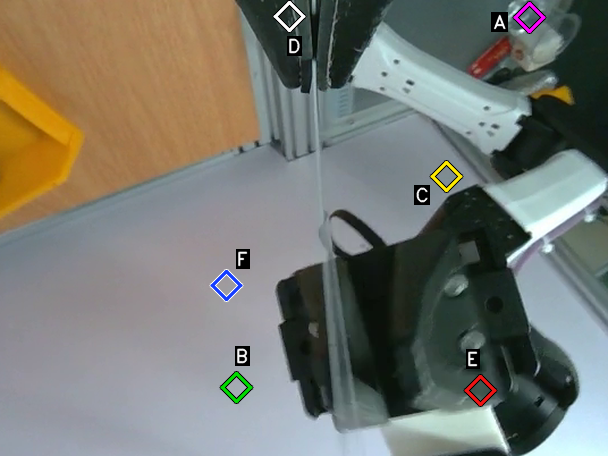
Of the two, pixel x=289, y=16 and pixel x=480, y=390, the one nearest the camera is pixel x=289, y=16.
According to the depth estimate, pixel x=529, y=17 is 0.757 metres from the camera.
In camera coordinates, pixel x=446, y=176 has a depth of 0.781 metres.
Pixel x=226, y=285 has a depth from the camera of 0.686 metres.
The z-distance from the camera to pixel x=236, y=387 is 0.604 metres.
